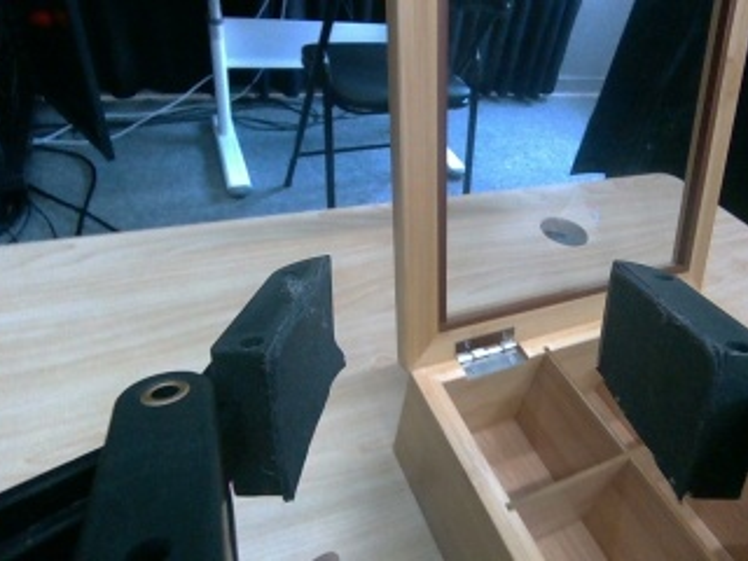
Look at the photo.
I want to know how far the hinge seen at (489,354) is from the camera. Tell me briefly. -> About 27.7 cm from the camera.
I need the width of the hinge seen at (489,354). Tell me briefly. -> Just about 2.0 cm.
